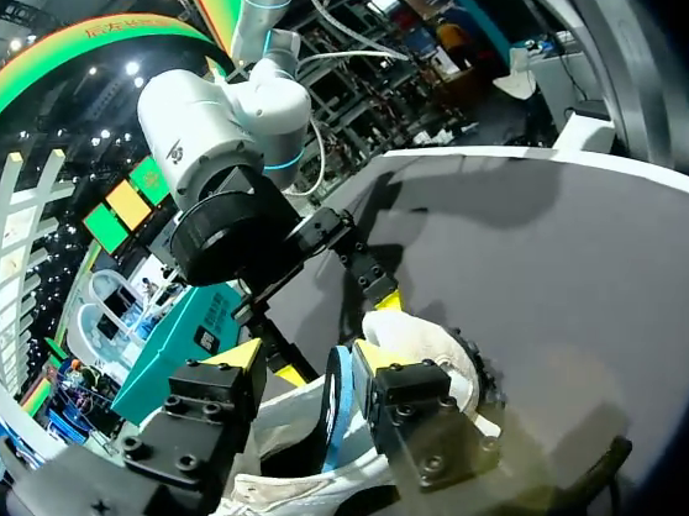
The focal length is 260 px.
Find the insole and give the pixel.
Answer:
[337, 409]

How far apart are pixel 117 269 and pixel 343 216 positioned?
23.965ft

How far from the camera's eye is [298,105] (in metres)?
0.269

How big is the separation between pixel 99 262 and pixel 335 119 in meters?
6.787

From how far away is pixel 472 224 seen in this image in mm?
301

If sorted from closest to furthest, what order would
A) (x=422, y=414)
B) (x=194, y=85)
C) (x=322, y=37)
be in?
(x=422, y=414), (x=194, y=85), (x=322, y=37)

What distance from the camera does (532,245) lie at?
0.694 feet

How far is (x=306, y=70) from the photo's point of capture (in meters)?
1.819

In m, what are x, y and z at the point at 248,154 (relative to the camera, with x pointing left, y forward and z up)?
(0.084, 0.208, 0.092)

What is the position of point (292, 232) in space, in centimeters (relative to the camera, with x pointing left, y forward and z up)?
(3.8, 18.5, 1.8)

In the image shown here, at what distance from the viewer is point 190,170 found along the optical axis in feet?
0.587

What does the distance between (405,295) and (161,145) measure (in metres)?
0.306

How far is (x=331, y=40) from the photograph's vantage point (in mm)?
1731

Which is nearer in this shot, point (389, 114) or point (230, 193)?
point (230, 193)

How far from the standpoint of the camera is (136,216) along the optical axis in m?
4.944

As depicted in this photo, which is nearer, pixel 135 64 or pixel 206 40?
pixel 135 64

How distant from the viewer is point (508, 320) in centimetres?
18.4

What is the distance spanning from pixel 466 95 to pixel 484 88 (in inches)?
13.02
